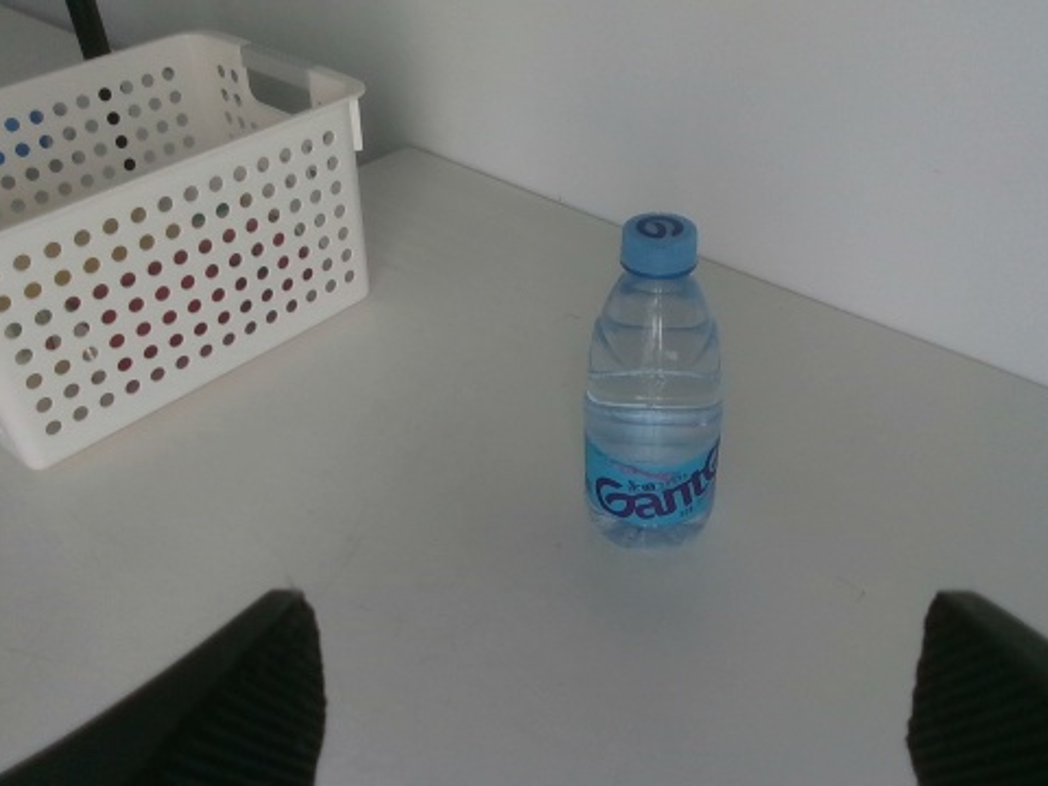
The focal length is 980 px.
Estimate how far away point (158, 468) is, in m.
0.54
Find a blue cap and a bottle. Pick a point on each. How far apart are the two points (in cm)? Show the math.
Blue cap: pixel (660, 232), depth: about 40.9 cm
Bottle: pixel (653, 407), depth: about 43.7 cm
Offset across the image: about 7.3 cm
Depth offset = 43.7 - 40.9 = 2.8 cm
Total distance = sqrt(offset across the image^2 + depth offset^2) = sqrt(7.3^2 + 2.8^2) = 7.8 cm
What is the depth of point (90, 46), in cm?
70.5
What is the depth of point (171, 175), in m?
0.51
